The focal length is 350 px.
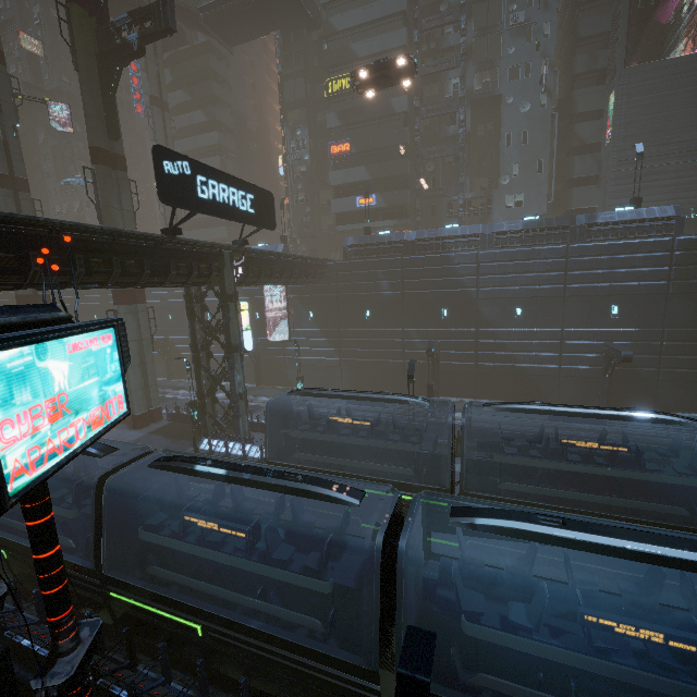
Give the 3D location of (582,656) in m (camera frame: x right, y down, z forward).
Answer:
(3.85, 5.08, 5.75)

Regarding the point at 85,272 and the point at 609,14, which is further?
the point at 609,14

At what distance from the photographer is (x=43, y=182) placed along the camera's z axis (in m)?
63.2

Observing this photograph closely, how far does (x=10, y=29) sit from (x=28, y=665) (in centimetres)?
8715

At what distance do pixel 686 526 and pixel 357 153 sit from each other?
39.9 m

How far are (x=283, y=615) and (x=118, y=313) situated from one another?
23.3 meters

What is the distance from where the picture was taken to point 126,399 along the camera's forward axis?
5434 mm

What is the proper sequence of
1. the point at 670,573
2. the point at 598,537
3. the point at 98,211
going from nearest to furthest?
the point at 598,537 → the point at 670,573 → the point at 98,211

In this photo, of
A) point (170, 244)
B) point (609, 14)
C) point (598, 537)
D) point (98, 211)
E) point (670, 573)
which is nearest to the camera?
point (598, 537)

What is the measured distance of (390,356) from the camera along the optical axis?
30953 millimetres

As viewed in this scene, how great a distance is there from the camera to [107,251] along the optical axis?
13094 mm

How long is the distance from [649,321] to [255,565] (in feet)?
94.9

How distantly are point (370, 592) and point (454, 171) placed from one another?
4139cm

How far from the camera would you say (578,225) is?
81.3 ft

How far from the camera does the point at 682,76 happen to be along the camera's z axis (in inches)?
1152

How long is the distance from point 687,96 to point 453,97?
1971 cm

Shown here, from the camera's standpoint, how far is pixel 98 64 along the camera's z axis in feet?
72.4

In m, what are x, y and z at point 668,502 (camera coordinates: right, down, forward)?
(11.07, 5.34, 12.07)

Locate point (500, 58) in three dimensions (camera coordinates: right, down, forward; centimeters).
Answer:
(1508, -2881, 3459)

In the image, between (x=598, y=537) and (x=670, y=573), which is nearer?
(x=598, y=537)

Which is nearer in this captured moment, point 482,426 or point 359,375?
point 482,426

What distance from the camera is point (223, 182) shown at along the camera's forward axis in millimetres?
15586

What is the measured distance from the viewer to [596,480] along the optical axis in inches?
512
